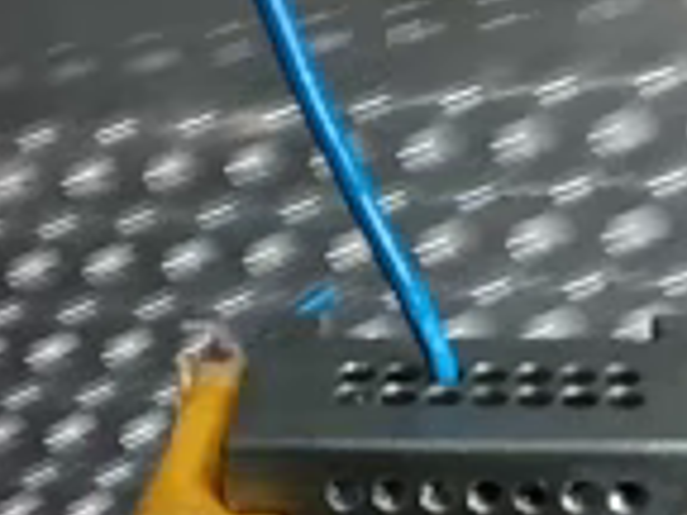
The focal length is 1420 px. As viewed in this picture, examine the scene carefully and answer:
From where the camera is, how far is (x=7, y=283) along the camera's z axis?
13.43 inches

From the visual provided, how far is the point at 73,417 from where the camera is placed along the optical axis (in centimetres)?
34.3

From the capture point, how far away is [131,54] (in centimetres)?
31.5

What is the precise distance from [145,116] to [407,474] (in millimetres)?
212

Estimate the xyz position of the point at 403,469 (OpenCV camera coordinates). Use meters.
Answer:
(0.005, 0.017, 0.117)

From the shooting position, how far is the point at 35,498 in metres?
0.353

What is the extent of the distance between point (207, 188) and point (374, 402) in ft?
0.654

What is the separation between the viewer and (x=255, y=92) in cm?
30.6

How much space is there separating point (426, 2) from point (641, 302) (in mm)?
74

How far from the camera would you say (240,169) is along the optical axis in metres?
0.311

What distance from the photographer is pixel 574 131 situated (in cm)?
28.2

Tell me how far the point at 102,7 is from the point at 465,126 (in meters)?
0.084

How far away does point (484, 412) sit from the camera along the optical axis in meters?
0.118

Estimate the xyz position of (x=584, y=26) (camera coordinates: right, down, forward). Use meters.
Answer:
(0.047, -0.045, 0.276)

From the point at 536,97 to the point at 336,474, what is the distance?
0.582 feet

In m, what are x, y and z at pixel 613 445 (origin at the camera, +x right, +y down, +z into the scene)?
(0.022, 0.015, 0.113)

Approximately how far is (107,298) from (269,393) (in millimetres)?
214

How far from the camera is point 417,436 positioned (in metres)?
0.117
